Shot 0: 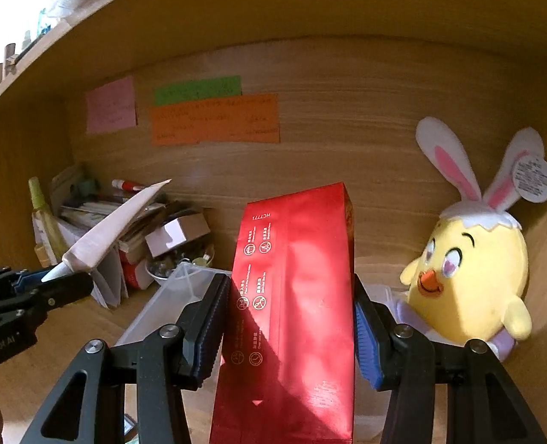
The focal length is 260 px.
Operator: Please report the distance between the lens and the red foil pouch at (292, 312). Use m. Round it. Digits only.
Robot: 0.10
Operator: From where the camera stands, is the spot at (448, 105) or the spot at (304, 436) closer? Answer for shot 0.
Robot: spot at (304, 436)
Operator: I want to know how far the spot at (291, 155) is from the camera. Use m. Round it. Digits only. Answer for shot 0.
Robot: 0.32
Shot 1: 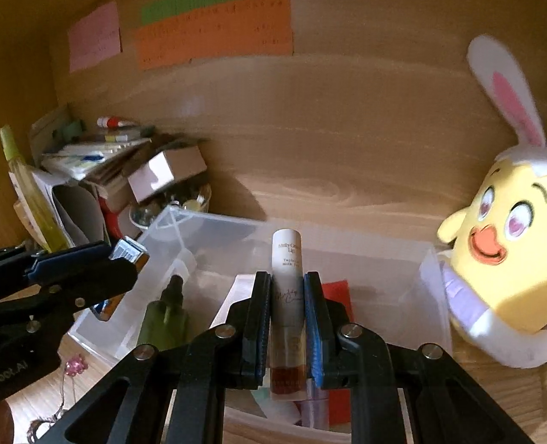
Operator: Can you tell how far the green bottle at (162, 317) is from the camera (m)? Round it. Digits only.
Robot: 0.20
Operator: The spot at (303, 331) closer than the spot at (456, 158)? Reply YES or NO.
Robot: YES.
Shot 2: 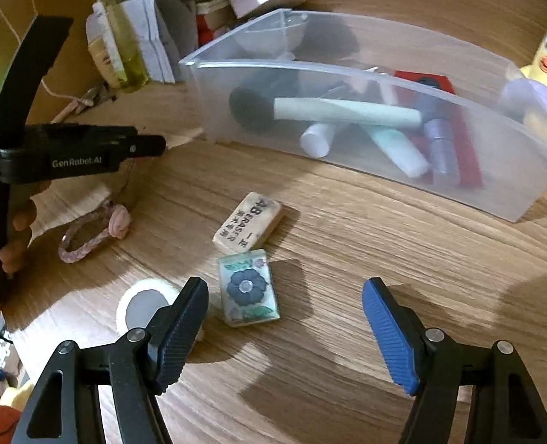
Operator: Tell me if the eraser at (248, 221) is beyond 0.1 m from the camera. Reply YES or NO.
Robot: YES.
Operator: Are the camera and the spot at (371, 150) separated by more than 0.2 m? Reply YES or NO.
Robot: NO.
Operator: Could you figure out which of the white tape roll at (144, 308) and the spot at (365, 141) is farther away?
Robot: spot at (365, 141)
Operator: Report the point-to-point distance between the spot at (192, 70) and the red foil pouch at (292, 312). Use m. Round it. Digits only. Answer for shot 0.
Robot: 0.34
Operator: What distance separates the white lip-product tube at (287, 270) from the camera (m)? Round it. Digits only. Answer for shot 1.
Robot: 0.12
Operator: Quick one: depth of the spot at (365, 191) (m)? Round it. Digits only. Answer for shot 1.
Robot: 0.28
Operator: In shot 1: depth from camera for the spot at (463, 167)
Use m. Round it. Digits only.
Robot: 0.22
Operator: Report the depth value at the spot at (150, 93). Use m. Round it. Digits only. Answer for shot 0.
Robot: 0.33
